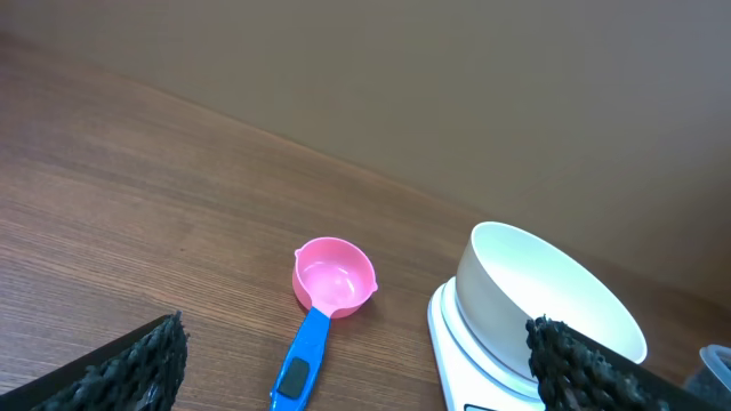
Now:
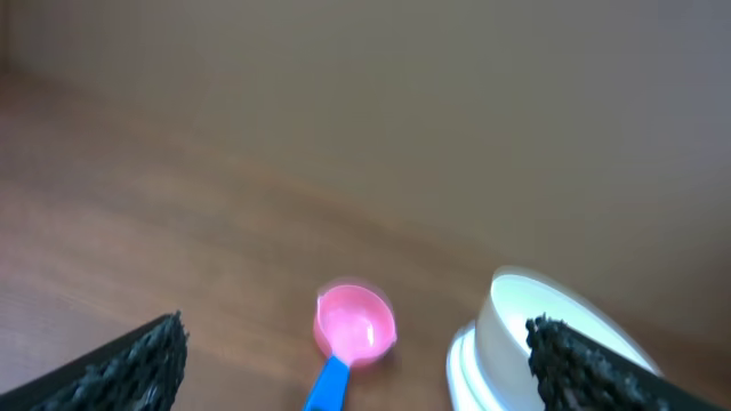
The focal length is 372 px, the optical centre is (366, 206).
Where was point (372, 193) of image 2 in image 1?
[351, 145]
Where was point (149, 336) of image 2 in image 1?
on the gripper
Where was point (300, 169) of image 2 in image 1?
[275, 121]
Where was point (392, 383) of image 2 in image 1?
[373, 331]
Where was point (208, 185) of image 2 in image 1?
[175, 139]
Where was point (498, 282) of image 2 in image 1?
[477, 232]
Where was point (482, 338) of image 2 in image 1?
[464, 288]
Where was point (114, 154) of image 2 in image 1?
[67, 106]
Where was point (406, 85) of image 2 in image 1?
[383, 27]
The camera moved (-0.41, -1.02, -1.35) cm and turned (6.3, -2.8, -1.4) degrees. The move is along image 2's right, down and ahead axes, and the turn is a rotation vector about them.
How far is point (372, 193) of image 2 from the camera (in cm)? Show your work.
Same point in image 1: (351, 145)
Lens distortion: small
Corrected for the turn = (351, 145) rotated by (-6.3, 2.8, 1.4) degrees = (370, 186)
Disparity in y = 186 − 193 = -7 px, too small to triangulate
Depth ≈ 63.8 cm
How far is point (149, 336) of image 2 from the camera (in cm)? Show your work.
Same point in image 1: it moves with the camera, so can't triangulate
Depth ≈ 8.0 cm
